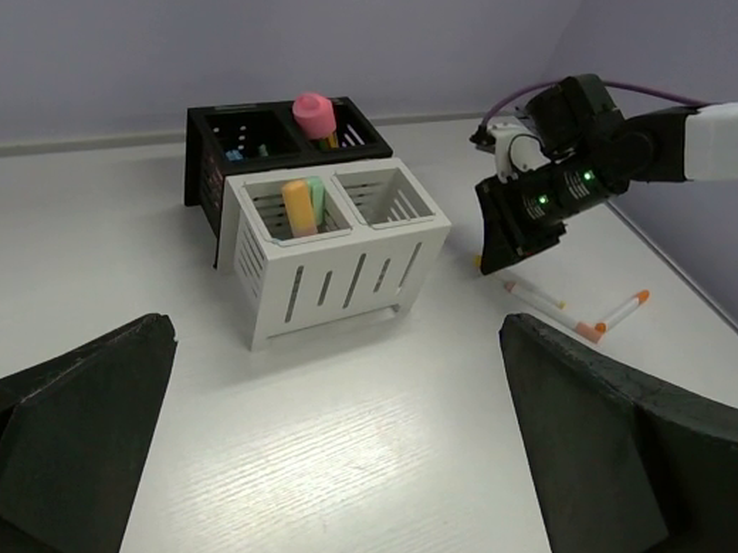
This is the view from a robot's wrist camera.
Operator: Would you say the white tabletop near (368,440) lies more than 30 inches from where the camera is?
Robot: no
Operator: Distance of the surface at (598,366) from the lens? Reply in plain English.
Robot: The camera is separated from the surface at (598,366) by 4.1 inches.
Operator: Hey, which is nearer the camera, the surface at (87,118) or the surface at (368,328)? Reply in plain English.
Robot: Of the surface at (87,118) and the surface at (368,328), the camera is closer to the surface at (368,328).
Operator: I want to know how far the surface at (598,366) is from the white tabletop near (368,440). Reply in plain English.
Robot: As the crow flies, the surface at (598,366) to the white tabletop near (368,440) is 16.5 inches.
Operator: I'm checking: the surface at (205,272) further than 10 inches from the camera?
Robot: yes
